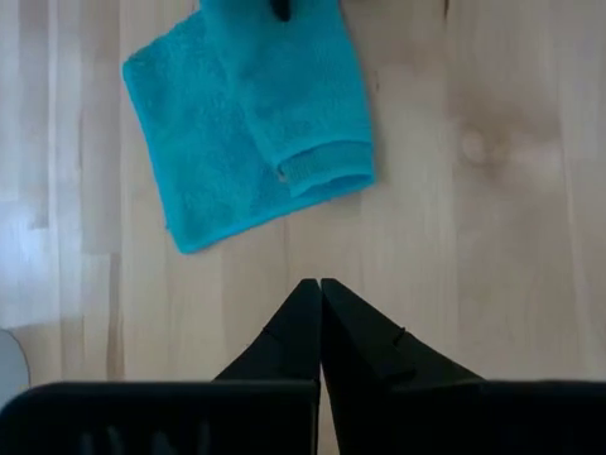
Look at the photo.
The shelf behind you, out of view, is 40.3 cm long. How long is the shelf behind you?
40.3 cm
What's the distance from my viewpoint to the teal towel seen at <246, 120>? A rough figure will do.
10 in
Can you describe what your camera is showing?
A teal cloth lies partly folded on a light wooden surface, with black gripper parts along the bottom and a bit of a pale rounded object at the left edge.
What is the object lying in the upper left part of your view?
A folded teal towel
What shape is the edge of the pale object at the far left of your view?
Its visible edge is curved, like part of a circle.
